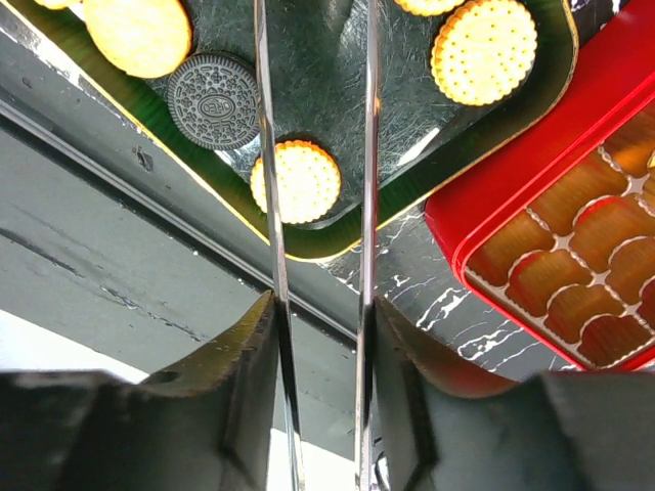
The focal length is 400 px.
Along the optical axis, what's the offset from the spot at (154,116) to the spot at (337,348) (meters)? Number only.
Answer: 0.128
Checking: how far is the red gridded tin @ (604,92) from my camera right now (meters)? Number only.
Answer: 0.179
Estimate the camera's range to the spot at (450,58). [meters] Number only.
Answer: 0.187
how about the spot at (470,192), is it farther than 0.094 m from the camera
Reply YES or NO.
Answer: YES
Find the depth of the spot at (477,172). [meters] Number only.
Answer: 0.218
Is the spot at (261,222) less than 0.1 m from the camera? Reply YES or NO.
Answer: NO
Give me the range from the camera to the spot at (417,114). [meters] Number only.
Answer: 0.213
